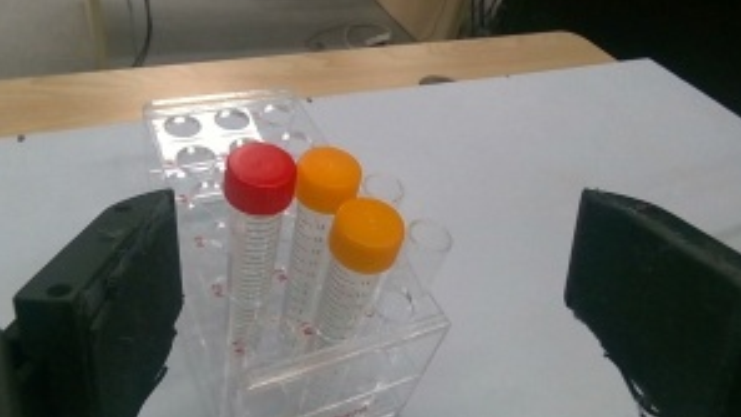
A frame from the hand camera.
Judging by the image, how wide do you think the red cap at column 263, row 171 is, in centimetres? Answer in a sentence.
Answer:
The span of the red cap at column 263, row 171 from edge to edge is 2.0 cm.
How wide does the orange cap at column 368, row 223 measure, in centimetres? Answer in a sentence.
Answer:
The orange cap at column 368, row 223 has a width of 2.0 cm.
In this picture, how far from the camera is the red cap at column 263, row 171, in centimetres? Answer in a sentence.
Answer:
Relative to the camera, the red cap at column 263, row 171 sits at a depth of 15.5 cm.
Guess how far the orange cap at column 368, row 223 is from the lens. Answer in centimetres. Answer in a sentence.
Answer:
The orange cap at column 368, row 223 has a depth from the camera of 15.4 cm.
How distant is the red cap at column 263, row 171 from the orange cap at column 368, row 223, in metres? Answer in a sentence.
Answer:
The 3D distance between the orange cap at column 368, row 223 and the red cap at column 263, row 171 comes to 0.033 m.
